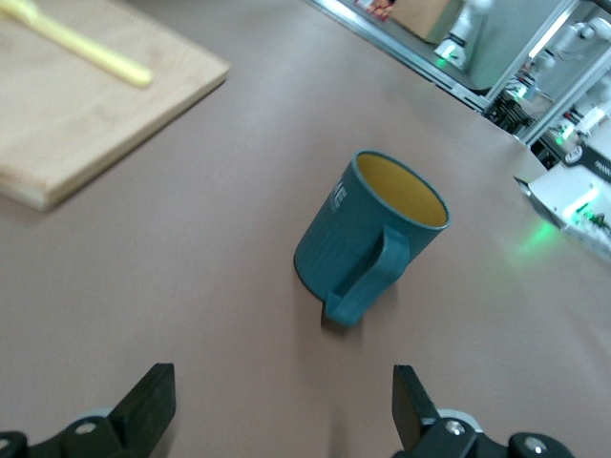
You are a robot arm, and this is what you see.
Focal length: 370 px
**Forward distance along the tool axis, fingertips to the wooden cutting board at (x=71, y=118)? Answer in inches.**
4.2

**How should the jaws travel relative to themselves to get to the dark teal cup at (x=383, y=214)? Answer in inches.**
right by 2.2, then up by 2.7, then forward by 2.6

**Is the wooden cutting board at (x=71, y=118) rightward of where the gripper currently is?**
nope

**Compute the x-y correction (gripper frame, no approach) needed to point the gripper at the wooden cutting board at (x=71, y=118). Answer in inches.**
left by 6.2, then up by 5.3

